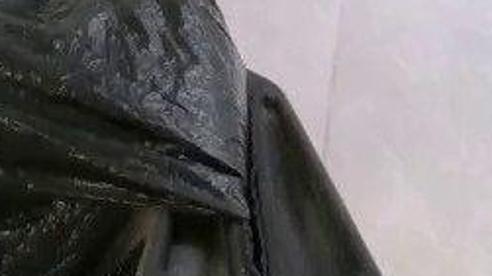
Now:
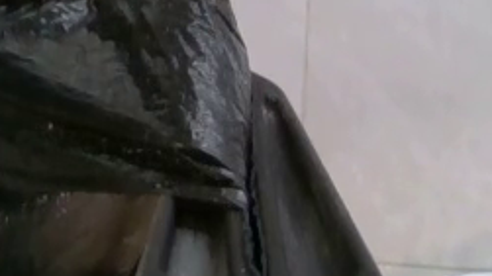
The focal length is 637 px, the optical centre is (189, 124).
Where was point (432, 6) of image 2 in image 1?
[456, 86]
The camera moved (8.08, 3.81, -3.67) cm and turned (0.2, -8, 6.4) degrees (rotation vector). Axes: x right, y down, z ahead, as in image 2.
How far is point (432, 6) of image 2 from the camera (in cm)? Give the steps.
Match in image 1: (456, 86)
Lens distortion: small
Corrected for the turn = (456, 86) rotated by (-0.2, 8, -6.4) degrees = (561, 49)
Parallax in x = 561 - 432 = 129 px
Pixels from centre = 561 - 189 = 372 px
Depth = (focal length * move right - pixels from centre * move ahead) / parallax = (637 * 8.08 - 372 * (-3.67)) / 129 = (5146.96 - (-1365.24)) / 129 = 6512.2 / 129 = 50.5 cm
